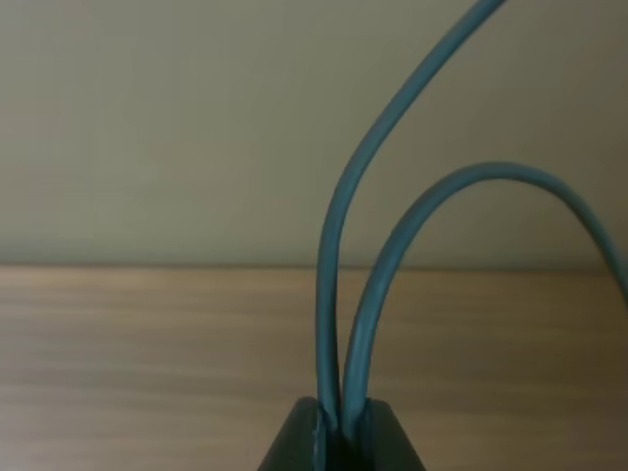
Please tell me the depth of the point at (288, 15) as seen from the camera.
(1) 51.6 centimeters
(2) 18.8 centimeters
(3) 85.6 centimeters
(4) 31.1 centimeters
4
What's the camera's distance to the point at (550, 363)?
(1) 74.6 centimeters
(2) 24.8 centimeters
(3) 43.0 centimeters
3
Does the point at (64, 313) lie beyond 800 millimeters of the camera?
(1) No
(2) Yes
1
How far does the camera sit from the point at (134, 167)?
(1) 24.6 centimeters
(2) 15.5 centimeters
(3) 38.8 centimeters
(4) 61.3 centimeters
3
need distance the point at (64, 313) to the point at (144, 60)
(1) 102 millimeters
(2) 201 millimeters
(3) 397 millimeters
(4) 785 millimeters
2
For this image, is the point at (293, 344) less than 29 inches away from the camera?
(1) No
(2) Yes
2
